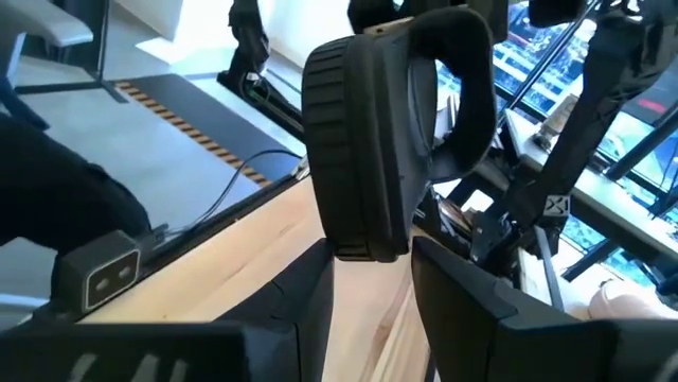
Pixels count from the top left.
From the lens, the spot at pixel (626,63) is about 39 cm away.
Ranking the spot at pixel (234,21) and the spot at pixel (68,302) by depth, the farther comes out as the spot at pixel (234,21).
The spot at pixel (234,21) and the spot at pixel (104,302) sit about 57 cm from each other.
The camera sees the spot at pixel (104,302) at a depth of 27 cm.
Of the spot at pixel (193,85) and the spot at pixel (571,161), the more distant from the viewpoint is the spot at pixel (193,85).
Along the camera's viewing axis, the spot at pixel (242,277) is 35 cm out.
